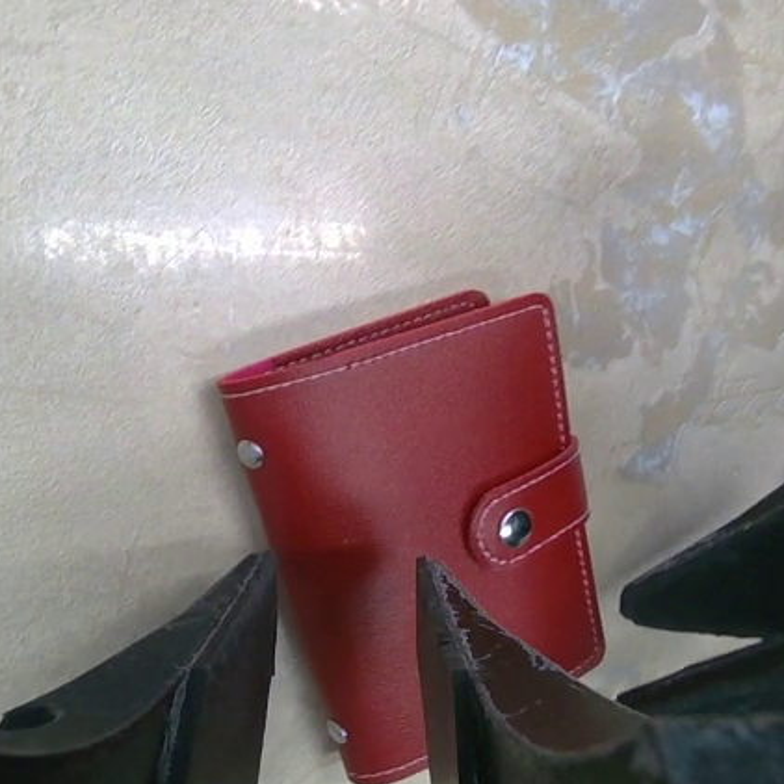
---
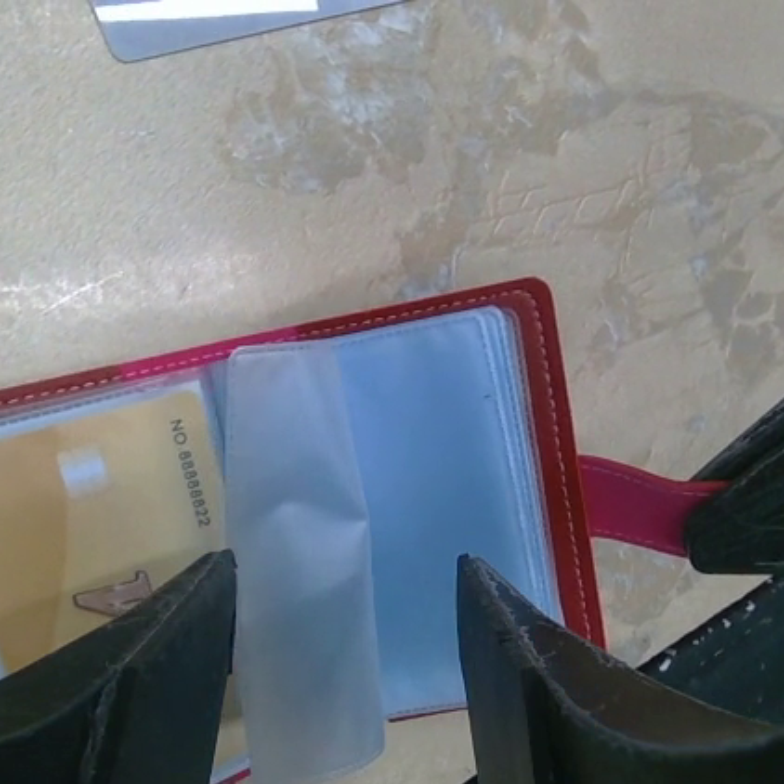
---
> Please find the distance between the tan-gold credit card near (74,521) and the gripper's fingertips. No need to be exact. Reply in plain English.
6 cm.
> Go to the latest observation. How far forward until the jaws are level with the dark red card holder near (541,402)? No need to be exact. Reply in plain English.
3 cm ahead.
